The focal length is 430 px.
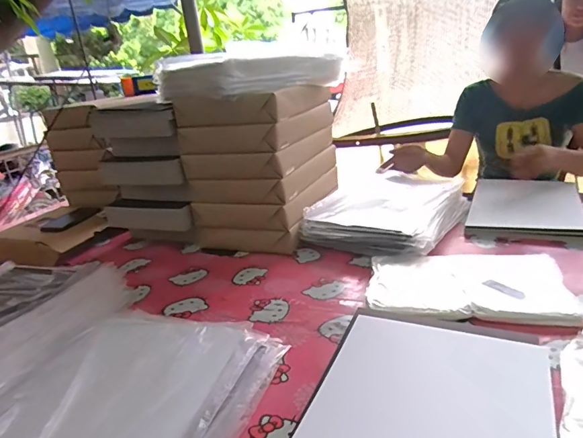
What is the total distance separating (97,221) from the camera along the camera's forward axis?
1233 millimetres

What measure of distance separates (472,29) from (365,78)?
472 mm

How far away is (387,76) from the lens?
1.93 meters

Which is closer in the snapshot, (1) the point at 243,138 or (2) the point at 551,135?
(1) the point at 243,138

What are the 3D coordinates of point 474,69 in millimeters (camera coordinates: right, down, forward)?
(759, -619, 1781)

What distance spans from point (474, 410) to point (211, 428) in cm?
30.9

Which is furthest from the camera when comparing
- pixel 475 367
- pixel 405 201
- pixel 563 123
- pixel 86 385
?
pixel 563 123

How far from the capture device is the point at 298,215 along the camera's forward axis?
1.06 m

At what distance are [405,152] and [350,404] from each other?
0.96 m

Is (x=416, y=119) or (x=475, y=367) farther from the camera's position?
(x=416, y=119)

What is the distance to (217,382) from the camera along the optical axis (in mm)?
585

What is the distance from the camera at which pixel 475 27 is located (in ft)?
5.72

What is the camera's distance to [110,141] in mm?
1200

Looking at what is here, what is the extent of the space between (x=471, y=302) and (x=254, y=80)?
2.090 feet

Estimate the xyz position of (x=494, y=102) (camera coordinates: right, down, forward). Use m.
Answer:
(0.705, -0.404, 1.491)

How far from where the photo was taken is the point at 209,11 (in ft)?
7.65

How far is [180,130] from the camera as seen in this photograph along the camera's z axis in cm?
101.1

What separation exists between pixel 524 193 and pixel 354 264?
1.591 feet

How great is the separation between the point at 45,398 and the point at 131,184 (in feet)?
2.29

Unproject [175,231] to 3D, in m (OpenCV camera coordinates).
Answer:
(-0.307, 0.033, 1.138)

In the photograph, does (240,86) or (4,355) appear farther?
(240,86)

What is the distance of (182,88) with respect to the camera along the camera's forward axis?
977mm

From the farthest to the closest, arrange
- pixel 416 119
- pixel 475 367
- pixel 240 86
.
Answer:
1. pixel 416 119
2. pixel 240 86
3. pixel 475 367
